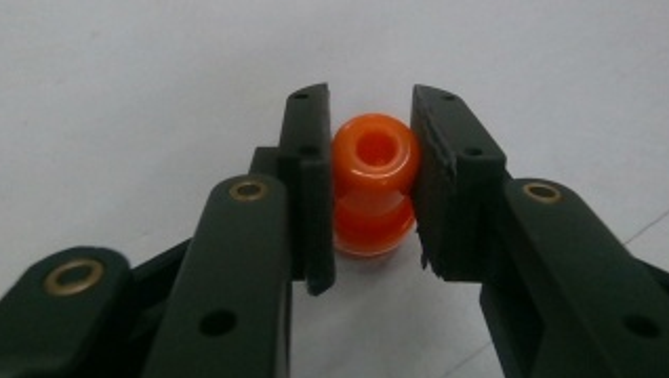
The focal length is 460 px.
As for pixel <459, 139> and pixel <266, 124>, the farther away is pixel <266, 124>.
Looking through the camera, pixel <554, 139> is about 13.4 centimetres away.
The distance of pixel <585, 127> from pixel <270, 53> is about 9.9 centimetres.
